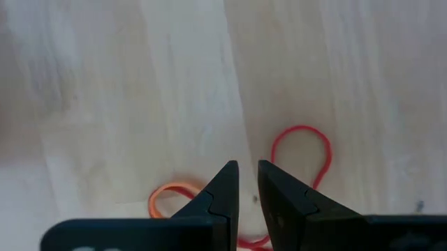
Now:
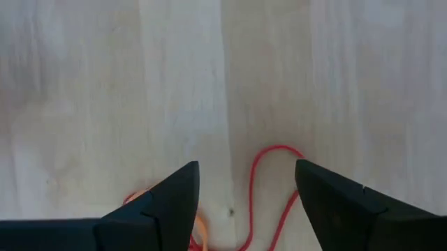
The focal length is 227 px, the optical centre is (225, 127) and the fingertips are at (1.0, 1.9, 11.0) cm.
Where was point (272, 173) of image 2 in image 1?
[293, 154]
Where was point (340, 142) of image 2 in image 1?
[363, 116]
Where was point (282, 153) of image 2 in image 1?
[302, 133]
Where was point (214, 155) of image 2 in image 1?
[230, 144]
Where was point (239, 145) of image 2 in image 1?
[255, 129]
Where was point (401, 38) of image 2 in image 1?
out of view
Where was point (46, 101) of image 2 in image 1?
[67, 110]
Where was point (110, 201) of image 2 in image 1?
[137, 198]
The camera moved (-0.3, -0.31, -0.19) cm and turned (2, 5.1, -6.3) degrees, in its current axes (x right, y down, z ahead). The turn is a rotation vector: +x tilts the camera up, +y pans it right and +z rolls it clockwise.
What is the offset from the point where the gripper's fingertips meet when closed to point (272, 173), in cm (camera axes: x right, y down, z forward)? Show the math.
Match in image 1: (293, 154)
Lens distortion: small
Without the rotation = (293, 154) rotated by (-2, -5.1, 6.3) degrees = (268, 167)
Disparity in y = 167 - 173 = -6 px, too small to triangulate
Estimated depth ≈ 13.6 cm
Right of the camera = (x - centre x) × depth / focal length = (272 - 225) × 13.6 / 227 = 2.8 cm
Down from the camera = (y - centre y) × depth / focal length = (173 - 127) × 13.6 / 227 = 2.8 cm
From the fingertips = (right, down, depth) - fingertips = (2.8, 2.8, 13.6) - (1.0, 1.9, 11.0) = (1.8, 0.9, 2.6) cm
If I closed now, would that point be between the fingertips? no
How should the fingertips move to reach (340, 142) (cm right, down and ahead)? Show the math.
Match in image 1: (363, 116)
Lens distortion: small
Without the rotation = (363, 116) rotated by (-2, -5.1, 6.3) degrees = (337, 138)
Disparity in y = 138 - 142 = -4 px, too small to triangulate
Estimated depth ≈ 13.0 cm
Right of the camera = (x - centre x) × depth / focal length = (340 - 225) × 13.0 / 227 = 6.6 cm
Down from the camera = (y - centre y) × depth / focal length = (142 - 127) × 13.0 / 227 = 0.9 cm
From the fingertips = (right, down, depth) - fingertips = (6.6, 0.9, 13.0) - (1.0, 1.9, 11.0) = (5.6, -1.0, 2.0) cm
If I closed now, would that point be between the fingertips? no
